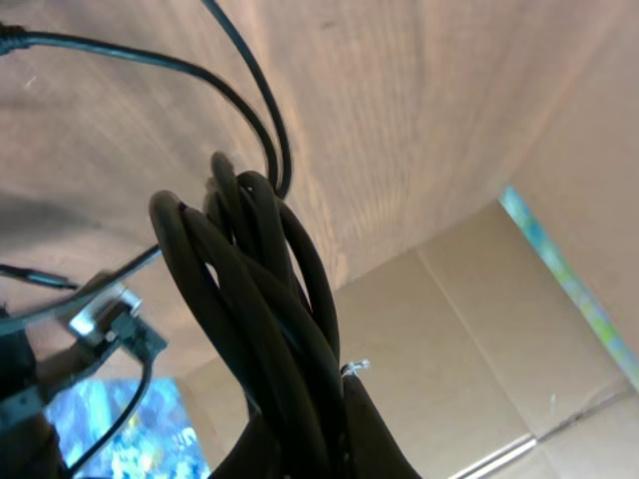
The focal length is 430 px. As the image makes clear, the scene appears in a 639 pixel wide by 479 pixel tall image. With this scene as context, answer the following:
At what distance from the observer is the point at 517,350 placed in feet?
2.782

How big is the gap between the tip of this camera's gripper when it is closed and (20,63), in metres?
0.203

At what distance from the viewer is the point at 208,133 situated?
0.979ft

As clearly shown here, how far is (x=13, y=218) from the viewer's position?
278mm

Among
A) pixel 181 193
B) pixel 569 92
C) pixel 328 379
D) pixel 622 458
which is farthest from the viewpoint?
pixel 622 458

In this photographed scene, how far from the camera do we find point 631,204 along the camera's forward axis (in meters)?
0.593

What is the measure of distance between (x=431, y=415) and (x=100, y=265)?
0.697 metres

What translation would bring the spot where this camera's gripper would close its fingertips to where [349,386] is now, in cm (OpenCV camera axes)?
(0.5, -0.6, -1.2)

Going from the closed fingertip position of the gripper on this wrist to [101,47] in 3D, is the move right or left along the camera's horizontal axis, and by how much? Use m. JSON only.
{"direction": "left", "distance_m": 0.104}

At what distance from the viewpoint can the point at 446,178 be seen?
0.643 meters

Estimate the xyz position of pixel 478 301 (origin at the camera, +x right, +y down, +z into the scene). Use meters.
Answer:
(0.327, 0.127, 0.881)

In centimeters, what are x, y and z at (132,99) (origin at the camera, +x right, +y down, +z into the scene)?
(-10.4, -7.8, 24.2)

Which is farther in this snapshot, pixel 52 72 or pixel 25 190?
pixel 25 190

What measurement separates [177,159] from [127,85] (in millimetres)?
78

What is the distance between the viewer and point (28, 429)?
229mm

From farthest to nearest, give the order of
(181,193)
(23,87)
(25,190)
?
(181,193)
(25,190)
(23,87)

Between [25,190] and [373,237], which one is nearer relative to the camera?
[25,190]

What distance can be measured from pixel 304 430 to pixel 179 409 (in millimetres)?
957

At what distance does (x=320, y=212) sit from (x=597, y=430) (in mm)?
716

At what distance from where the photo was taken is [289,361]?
0.245ft

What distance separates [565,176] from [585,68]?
8.47 inches

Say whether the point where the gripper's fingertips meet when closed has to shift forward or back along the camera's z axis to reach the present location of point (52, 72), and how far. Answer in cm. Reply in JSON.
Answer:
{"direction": "forward", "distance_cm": 11.2}

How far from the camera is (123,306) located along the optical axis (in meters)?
0.268

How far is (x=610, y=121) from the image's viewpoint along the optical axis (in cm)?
55.2

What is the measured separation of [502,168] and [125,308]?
669 millimetres

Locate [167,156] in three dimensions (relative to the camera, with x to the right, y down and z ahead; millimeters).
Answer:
(-104, -57, 298)

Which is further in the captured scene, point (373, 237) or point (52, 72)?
point (373, 237)
